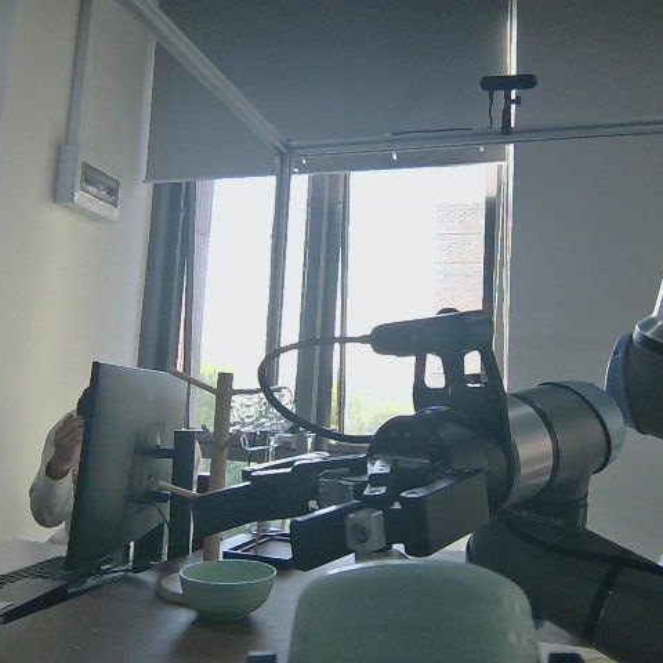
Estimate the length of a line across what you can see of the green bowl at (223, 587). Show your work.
Real size ≈ 11.5 cm
Edges: (183, 590), (270, 590)
Size in the image = 270 - 183 = 87 px
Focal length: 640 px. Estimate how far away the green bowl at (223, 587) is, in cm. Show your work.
Distance from the camera = focal length · real size / size in the image = 640 · 11.5 / 87 = 84.6 cm
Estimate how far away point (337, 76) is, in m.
2.958
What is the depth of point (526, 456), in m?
0.408
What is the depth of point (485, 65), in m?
2.789
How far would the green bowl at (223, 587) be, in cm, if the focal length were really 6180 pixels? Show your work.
Distance from the camera = focal length · real size / size in the image = 6180 · 11.5 / 87 = 816.9 cm
